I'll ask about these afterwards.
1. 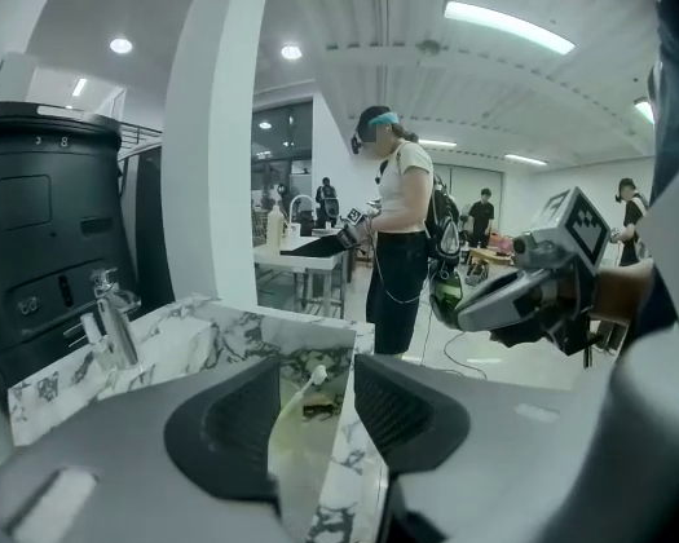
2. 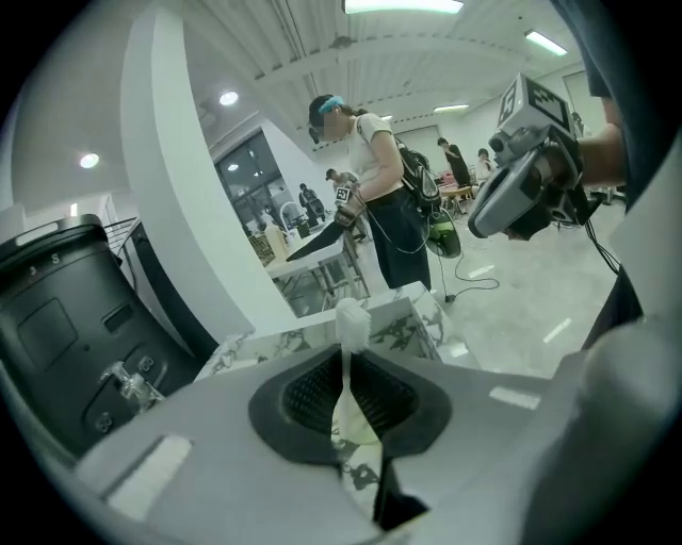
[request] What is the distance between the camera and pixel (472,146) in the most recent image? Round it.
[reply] About 302cm.
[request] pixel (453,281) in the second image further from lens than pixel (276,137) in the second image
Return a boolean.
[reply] False
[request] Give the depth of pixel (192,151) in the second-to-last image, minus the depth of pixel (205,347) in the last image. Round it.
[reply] -20cm.
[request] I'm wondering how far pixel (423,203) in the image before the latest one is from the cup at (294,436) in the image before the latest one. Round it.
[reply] About 85cm.
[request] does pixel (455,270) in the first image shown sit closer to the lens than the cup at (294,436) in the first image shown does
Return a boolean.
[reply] False
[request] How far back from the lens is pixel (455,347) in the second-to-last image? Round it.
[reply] About 146cm.
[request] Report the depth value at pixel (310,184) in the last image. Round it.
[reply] About 398cm.
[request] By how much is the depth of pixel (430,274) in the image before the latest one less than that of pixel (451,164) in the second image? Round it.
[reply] 141cm.
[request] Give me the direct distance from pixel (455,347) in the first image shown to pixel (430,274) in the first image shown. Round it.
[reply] About 92cm.
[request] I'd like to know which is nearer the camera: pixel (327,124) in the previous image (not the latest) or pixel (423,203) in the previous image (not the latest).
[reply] Pixel (423,203) in the previous image (not the latest).
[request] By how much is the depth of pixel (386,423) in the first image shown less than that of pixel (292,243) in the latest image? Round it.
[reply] 108cm.
